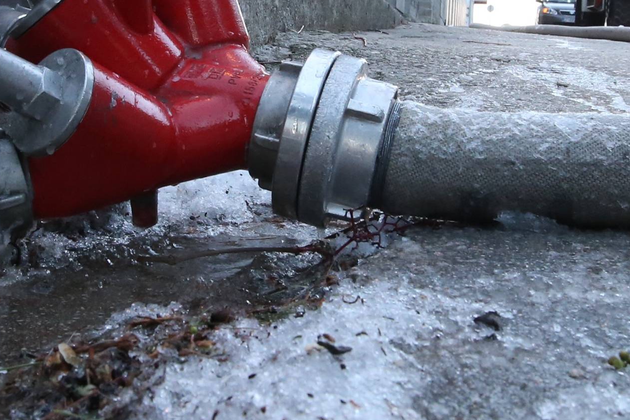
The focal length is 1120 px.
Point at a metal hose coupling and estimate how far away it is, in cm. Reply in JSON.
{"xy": [320, 136], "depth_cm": 80.5}
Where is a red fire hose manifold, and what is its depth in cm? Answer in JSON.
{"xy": [47, 54], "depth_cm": 80.0}
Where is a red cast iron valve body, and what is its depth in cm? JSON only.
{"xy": [148, 82], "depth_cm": 83.8}
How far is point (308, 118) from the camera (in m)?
0.806
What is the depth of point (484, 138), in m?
0.863
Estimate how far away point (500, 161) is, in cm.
85.8
